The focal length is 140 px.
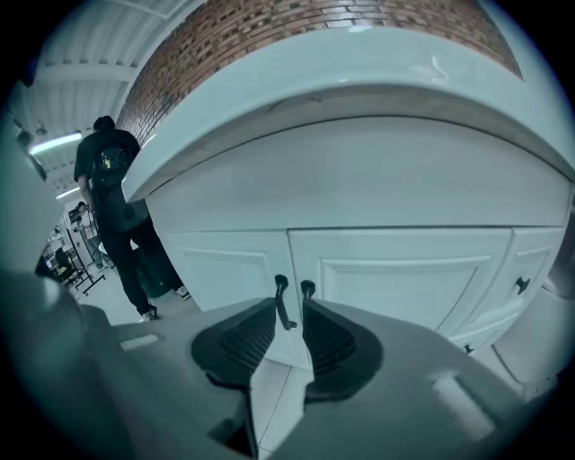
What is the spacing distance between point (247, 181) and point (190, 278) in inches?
11.57

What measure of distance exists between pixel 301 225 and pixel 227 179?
0.090 meters

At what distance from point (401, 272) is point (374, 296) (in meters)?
0.043

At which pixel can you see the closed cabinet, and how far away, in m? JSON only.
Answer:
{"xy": [395, 275], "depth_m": 0.117}

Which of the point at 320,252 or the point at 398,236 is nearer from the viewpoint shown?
the point at 398,236

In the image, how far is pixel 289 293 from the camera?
6.95 inches

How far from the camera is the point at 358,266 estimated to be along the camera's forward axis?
0.417 ft

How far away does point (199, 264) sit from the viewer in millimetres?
230

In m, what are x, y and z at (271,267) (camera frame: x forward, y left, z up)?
(0.168, 0.021, -0.046)

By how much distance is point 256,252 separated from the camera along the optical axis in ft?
0.539

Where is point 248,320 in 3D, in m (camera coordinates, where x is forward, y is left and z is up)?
(0.071, 0.024, -0.054)

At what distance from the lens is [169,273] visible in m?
1.004

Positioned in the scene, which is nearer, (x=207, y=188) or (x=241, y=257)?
(x=207, y=188)

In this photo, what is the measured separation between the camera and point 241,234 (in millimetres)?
159

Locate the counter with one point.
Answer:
[359, 81]

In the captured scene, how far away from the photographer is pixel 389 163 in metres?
0.081

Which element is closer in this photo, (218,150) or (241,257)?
(218,150)

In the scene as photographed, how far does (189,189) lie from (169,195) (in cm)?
6.5

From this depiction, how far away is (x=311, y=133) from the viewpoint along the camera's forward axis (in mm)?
89
